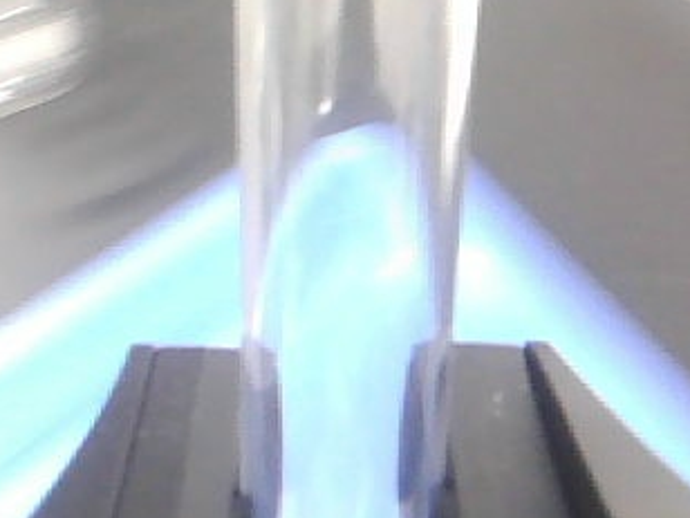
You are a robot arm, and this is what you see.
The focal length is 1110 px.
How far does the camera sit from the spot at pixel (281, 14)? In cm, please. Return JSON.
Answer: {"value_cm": 9.2}
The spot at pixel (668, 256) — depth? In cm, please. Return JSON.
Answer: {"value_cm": 43.3}
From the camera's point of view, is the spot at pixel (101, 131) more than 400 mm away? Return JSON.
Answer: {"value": true}
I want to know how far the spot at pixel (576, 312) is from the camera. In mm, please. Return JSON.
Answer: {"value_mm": 421}
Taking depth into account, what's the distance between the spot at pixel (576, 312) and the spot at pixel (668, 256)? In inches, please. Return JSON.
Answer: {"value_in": 1.8}
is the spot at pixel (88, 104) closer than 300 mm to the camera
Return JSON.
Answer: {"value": false}
